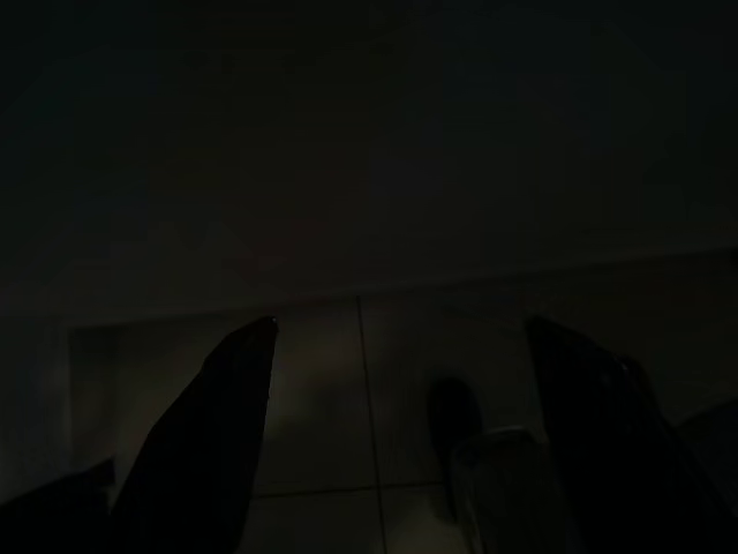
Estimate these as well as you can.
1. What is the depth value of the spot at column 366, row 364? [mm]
641 millimeters
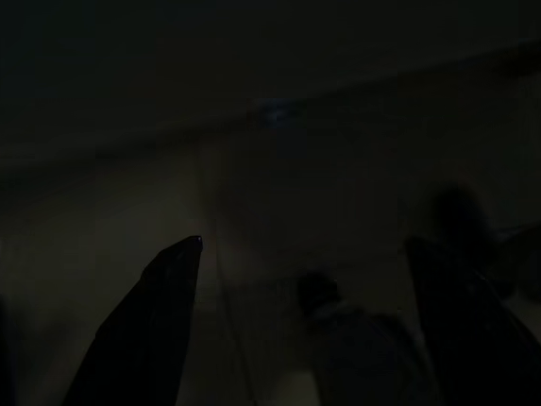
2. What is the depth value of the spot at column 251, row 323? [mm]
604 millimeters
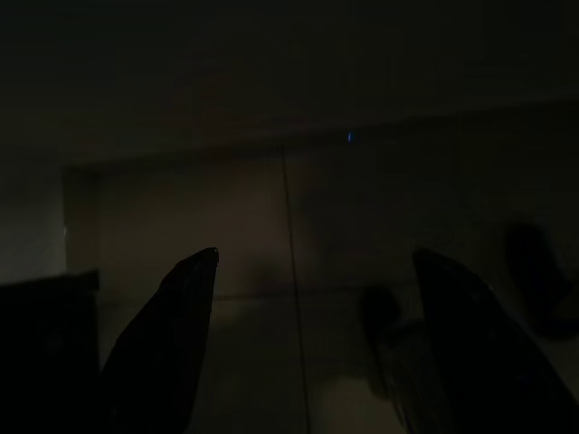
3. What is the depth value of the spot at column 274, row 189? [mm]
658 millimeters
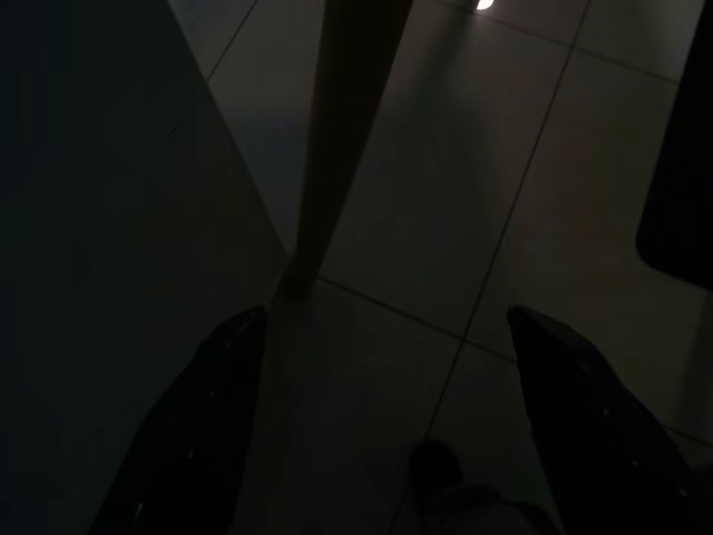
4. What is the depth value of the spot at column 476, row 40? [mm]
845 millimeters
